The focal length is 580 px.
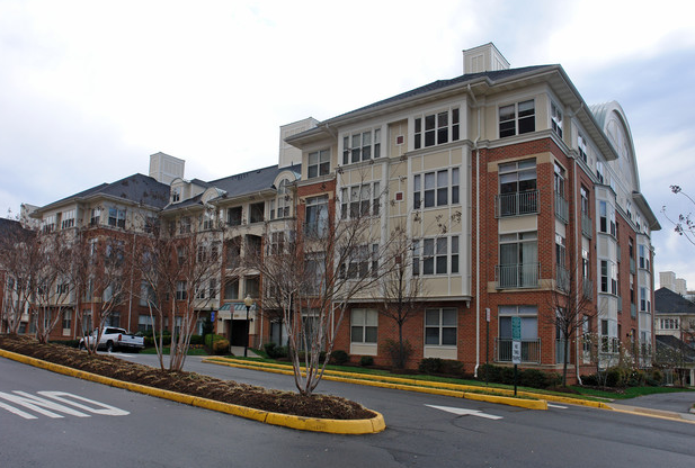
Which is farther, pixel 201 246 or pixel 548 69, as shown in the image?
pixel 548 69

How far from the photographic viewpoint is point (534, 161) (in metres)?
26.1

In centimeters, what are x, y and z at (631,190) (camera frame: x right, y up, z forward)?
(2089, 319, 4296)

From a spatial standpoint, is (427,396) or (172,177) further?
(172,177)

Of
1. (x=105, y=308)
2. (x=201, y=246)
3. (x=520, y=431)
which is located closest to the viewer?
(x=520, y=431)

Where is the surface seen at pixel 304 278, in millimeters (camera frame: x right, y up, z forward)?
(-890, -925, 12075)

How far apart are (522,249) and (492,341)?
14.0 ft

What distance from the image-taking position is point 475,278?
26467 mm

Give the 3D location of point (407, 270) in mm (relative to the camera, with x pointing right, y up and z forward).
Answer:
(2747, -1685, 26776)

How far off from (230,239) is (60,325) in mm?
37695

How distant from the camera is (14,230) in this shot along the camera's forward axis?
94.7ft

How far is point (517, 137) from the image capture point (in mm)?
26340

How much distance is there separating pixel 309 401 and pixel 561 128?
2222cm

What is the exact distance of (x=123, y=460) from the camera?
697cm

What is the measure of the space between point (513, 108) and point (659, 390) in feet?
51.3

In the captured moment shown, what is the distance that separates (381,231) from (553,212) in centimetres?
763

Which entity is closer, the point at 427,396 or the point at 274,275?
the point at 274,275

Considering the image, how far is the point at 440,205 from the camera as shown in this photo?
90.7 ft

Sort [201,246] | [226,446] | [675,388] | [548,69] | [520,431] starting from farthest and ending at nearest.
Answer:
[675,388]
[548,69]
[201,246]
[520,431]
[226,446]

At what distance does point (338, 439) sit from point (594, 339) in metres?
21.0

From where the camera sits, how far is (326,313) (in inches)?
497

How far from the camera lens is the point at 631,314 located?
3886 cm

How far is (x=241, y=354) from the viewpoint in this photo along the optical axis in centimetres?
3648
